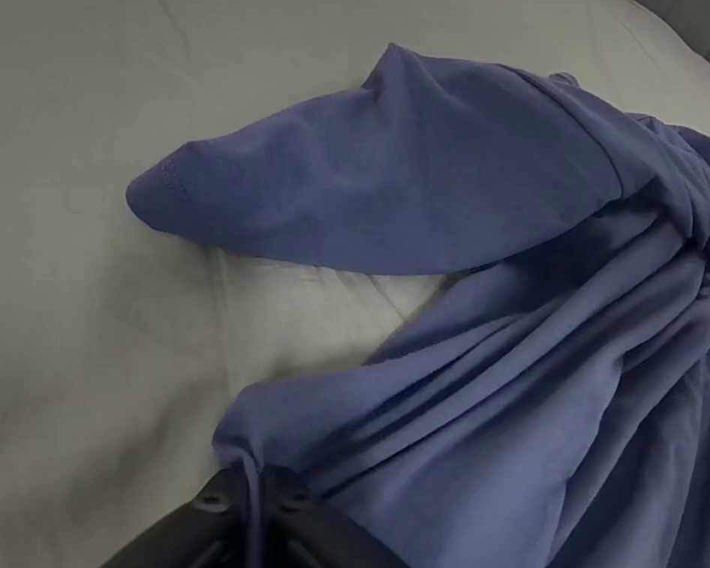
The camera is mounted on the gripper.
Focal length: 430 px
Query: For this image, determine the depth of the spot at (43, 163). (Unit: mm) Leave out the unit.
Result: 133
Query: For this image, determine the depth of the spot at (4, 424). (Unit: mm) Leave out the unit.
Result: 89
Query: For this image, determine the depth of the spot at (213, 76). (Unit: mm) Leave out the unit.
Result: 183
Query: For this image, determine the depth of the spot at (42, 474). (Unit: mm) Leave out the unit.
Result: 88
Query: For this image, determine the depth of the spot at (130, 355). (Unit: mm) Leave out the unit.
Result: 113
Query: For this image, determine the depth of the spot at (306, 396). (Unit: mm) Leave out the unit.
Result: 121
